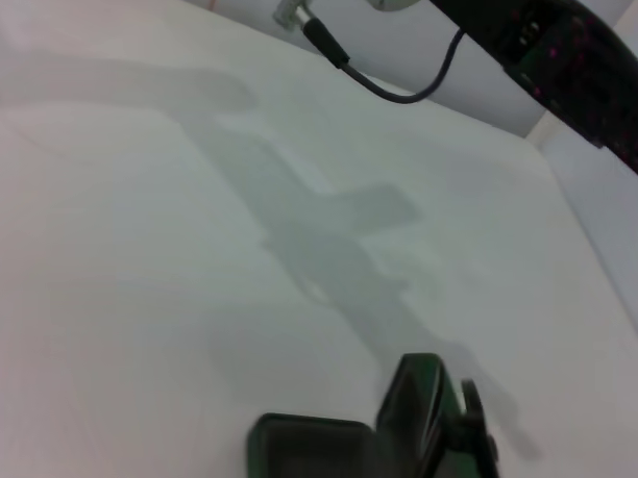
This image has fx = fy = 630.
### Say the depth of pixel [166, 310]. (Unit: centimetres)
~32.3 cm

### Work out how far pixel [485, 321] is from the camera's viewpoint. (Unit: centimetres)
~43.8 cm

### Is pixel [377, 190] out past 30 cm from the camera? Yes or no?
yes

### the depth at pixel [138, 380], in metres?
~0.288 m

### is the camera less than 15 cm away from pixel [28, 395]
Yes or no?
no

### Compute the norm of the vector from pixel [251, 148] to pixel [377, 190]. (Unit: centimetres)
~10.6 cm

